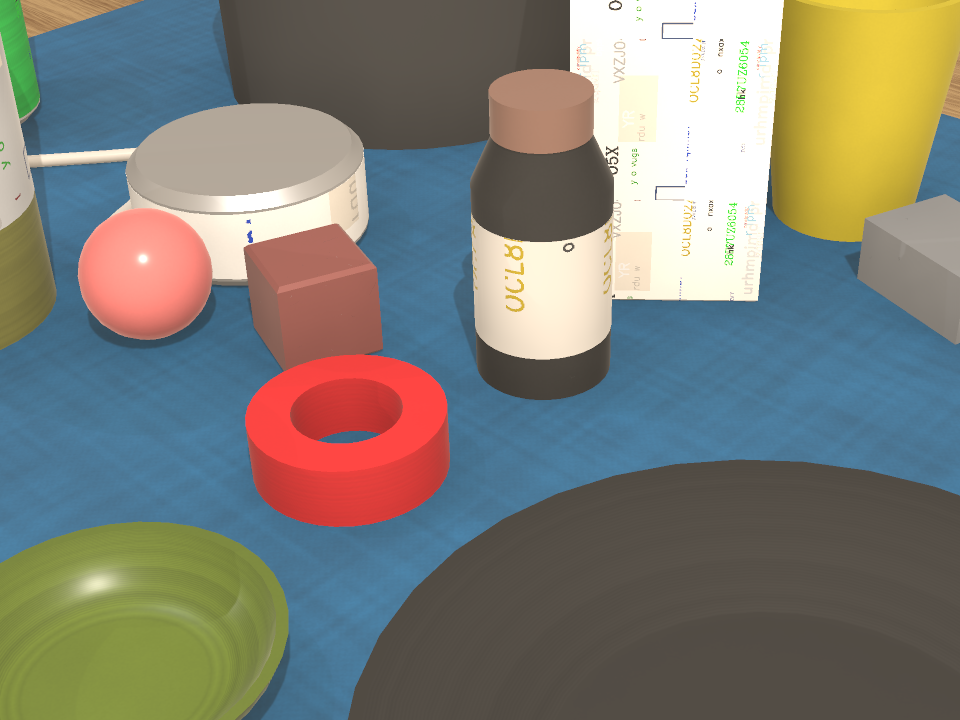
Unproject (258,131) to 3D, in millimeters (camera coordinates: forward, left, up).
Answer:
(538, 81, 83)

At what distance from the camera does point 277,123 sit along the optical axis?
54.3cm

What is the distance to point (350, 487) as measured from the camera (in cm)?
39.6

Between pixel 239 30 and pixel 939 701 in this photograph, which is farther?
pixel 239 30

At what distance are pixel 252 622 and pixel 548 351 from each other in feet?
0.428

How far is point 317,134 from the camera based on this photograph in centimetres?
53.4

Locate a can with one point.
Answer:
(252, 177)

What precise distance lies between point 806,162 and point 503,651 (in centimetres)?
24.3

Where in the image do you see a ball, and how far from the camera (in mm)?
(145, 273), 459 mm

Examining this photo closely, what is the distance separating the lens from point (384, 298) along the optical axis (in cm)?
50.4

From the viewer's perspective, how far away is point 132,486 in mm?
421

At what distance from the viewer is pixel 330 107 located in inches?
23.54

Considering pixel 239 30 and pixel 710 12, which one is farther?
pixel 239 30

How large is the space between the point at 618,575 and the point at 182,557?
0.363 feet

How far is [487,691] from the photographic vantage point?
0.337 m

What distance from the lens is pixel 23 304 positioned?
486 millimetres

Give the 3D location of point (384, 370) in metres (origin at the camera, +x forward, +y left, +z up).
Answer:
(0.433, 0.028, -0.003)

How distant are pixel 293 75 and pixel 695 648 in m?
0.331

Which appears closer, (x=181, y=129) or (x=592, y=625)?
(x=592, y=625)
